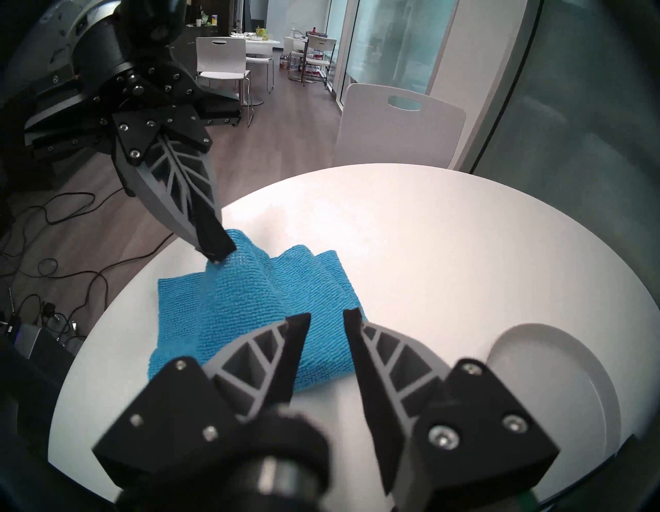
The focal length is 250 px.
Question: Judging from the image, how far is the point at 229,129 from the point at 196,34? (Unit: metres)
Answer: approx. 2.511 m

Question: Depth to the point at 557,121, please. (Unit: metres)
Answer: approx. 0.657 m

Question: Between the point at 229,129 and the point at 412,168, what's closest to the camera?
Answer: the point at 412,168

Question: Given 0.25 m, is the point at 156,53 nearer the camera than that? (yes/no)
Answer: yes

